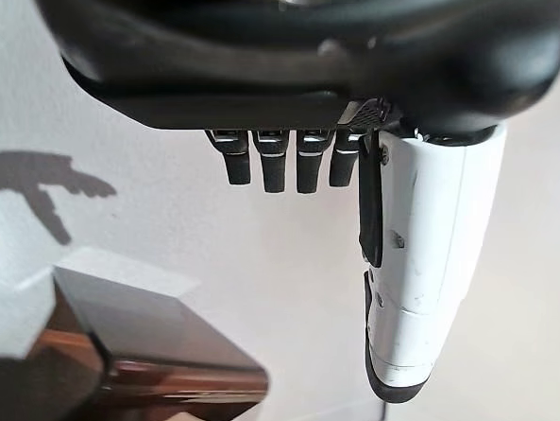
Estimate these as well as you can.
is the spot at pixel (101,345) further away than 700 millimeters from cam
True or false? False.
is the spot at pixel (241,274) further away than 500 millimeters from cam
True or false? True.
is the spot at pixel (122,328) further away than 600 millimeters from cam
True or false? False.
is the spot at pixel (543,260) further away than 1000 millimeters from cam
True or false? True.
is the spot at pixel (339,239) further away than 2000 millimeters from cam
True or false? False.
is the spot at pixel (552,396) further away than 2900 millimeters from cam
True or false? False.
